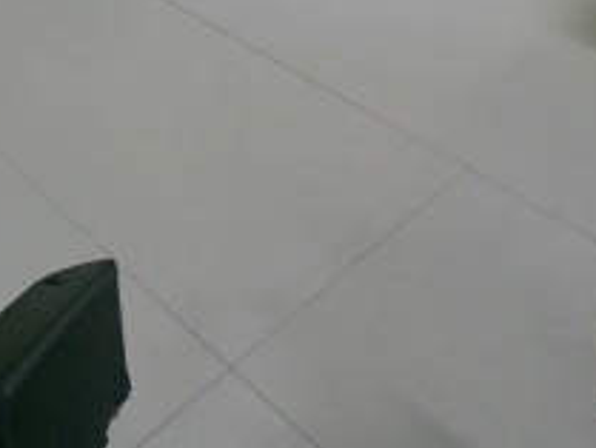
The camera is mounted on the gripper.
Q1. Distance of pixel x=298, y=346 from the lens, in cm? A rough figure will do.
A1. 14 cm

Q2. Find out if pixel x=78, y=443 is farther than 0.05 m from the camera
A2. Yes

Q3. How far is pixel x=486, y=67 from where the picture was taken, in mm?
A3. 218 mm

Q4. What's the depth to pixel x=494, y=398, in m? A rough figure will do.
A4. 0.13 m

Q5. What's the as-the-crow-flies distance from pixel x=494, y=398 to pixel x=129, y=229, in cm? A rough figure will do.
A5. 10 cm

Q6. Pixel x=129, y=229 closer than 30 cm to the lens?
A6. Yes

